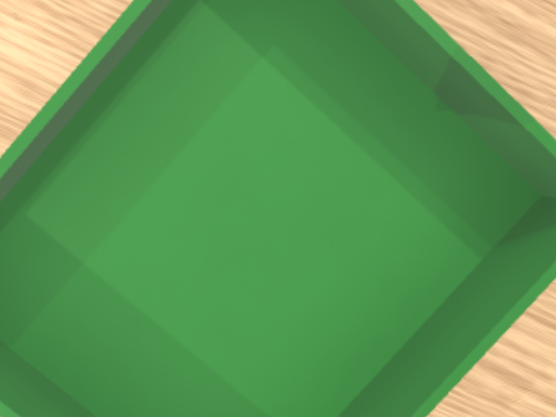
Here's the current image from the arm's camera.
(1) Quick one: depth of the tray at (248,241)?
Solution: approximately 26.4 cm
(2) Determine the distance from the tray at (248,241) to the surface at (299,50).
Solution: approximately 7.2 cm
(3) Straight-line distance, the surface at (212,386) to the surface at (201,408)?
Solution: approximately 1.0 cm
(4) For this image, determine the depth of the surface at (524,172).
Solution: approximately 27.0 cm
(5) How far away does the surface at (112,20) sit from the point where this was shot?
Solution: approximately 25.1 cm
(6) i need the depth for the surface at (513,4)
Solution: approximately 27.2 cm
